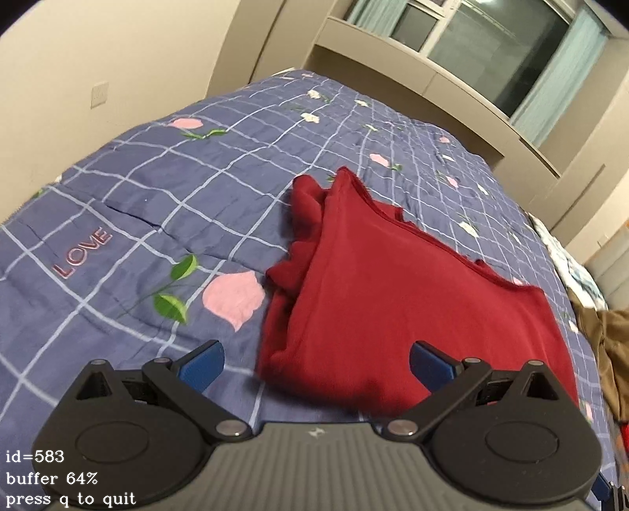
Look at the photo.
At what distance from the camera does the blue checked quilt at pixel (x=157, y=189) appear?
230 mm
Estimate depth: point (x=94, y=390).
70 mm
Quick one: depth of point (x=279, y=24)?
1208 mm
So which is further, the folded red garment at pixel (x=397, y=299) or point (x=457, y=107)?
point (x=457, y=107)
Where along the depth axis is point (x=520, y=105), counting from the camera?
1574 mm
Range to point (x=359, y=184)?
317 mm
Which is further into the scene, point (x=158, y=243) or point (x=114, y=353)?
point (x=158, y=243)
